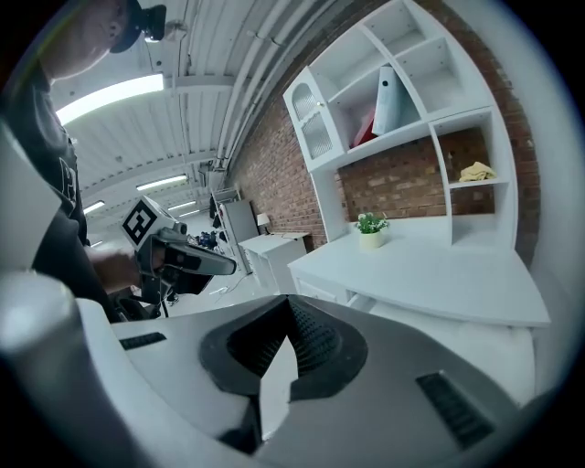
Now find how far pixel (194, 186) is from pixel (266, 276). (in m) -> Roughly 4.0 metres
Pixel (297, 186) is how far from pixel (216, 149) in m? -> Roughly 2.8 metres
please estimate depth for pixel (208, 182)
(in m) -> Roughly 3.9 metres
